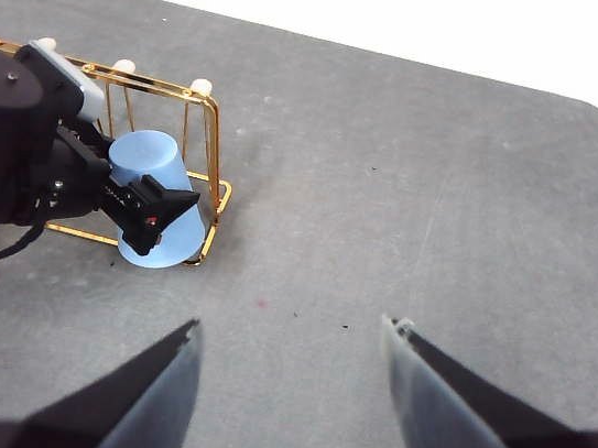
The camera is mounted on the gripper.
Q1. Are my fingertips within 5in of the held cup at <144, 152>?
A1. Nope

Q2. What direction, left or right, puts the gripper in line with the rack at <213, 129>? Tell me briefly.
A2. Compared with the jaws, the rack at <213, 129> is off to the left.

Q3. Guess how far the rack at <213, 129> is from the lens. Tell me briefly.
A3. Measured from the camera, the rack at <213, 129> is 17.5in away.

